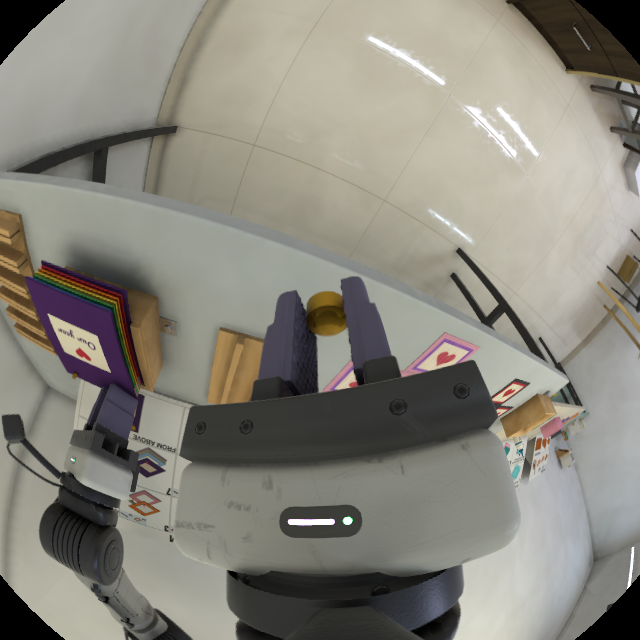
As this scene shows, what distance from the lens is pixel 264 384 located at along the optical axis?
8.2 cm

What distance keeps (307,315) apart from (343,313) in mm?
18

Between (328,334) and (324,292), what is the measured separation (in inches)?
0.87

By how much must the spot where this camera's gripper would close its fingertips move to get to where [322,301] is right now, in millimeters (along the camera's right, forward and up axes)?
(-3, -12, 4)

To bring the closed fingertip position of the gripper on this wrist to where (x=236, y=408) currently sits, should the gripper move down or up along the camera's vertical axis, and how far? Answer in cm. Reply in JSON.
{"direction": "down", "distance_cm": 3.2}

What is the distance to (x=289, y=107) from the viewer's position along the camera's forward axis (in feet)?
2.08

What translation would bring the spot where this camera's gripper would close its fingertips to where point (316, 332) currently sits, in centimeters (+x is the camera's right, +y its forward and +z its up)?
(-0.6, -0.3, -1.1)

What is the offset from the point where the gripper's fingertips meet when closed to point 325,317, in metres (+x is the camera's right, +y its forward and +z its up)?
(-0.001, -0.012, -0.003)

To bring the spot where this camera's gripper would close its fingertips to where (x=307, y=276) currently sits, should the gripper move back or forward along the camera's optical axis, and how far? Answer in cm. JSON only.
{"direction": "forward", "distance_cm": 7.4}

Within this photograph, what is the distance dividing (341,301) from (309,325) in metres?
0.02

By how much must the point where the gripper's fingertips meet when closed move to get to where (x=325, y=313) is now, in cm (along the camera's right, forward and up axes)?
(-0.1, -1.3, -0.1)

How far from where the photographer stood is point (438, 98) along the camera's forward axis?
57.8 cm

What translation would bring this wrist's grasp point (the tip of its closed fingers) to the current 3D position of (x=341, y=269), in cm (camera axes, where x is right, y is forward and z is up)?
(1.4, 7.1, 3.8)

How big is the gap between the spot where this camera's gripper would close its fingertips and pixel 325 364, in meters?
0.17

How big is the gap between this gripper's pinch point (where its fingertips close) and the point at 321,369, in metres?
0.18

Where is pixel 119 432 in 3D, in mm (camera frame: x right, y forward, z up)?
(-207, 176, -116)

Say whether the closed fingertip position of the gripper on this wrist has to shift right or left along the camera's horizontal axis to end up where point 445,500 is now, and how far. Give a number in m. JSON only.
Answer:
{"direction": "right", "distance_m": 0.023}

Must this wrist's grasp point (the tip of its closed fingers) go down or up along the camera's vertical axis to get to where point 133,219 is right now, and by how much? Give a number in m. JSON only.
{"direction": "up", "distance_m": 0.080}

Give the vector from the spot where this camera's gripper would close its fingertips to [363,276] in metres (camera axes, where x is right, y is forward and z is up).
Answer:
(0.034, 0.077, 0.033)

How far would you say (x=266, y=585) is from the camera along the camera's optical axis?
0.102 feet
